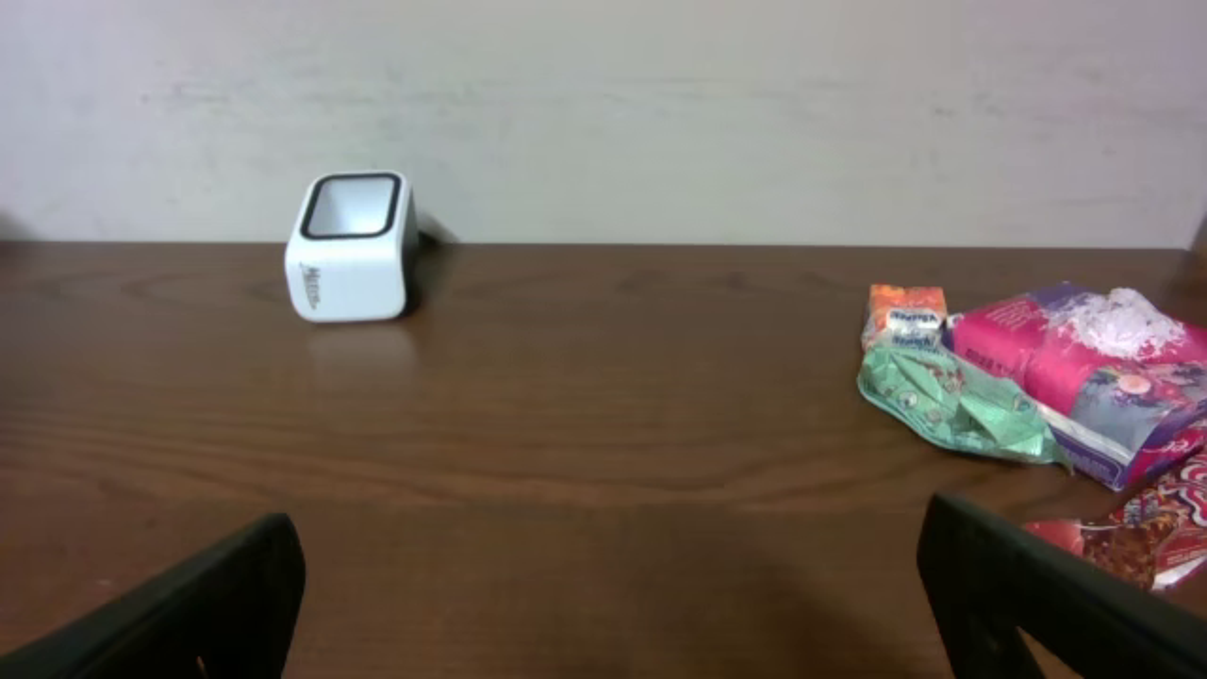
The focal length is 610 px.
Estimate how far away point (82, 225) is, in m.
0.64
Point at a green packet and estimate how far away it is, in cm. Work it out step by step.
Position in the image: (943, 400)
Edges: (946, 447), (984, 373)
Apparent size = √((984 − 946)² + (447 − 373)²) = 83 px
True size ≈ 4.7 cm
Distance = focal length × true size / apparent size = 610 × 4.7 / 83 = 34.5 cm
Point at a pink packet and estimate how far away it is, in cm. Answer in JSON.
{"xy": [1106, 368], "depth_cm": 32.9}
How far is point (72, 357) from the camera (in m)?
0.45
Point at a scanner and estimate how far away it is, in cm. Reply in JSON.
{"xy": [349, 246], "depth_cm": 46.6}
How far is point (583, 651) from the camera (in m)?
0.26
